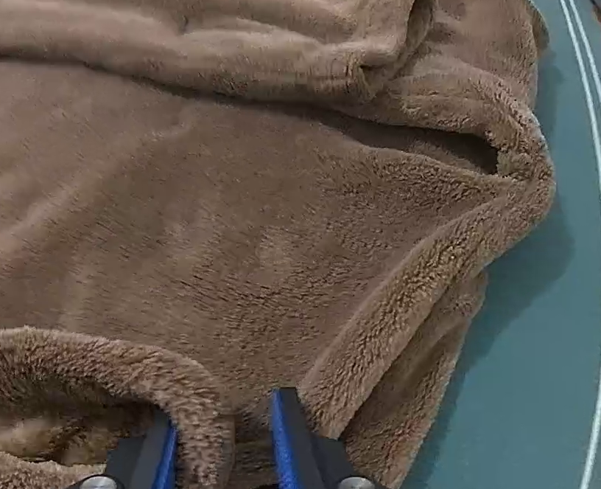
Quick one: point column 293, row 347 nearer the lens than point column 255, row 214?
[1] Yes
[2] No
1
How far from the camera would you say point column 443, row 357 is?
[1] 27.9 centimetres
[2] 53.0 centimetres
[3] 100.6 centimetres
[4] 14.7 centimetres
4
How far away from the viewer does point column 415, row 103 sit?
[1] 43.1 centimetres
[2] 19.7 centimetres
[3] 29.1 centimetres
[4] 13.3 centimetres
2
From the camera, how far is point column 380, row 55?
[1] 6.4 centimetres
[2] 34.6 centimetres
[3] 19.7 centimetres
[4] 11.2 centimetres
3
Quick one: depth of point column 563, row 286?
[1] 17.5 centimetres
[2] 31.9 centimetres
1
Could you estimate how far point column 413, row 188 is from the camera?
[1] 18.3 centimetres
[2] 10.9 centimetres
[3] 30.6 centimetres
1
Taking depth into account, what's the distance between point column 255, row 214 and point column 563, row 286?
[1] 13.6 centimetres
[2] 7.2 centimetres
1
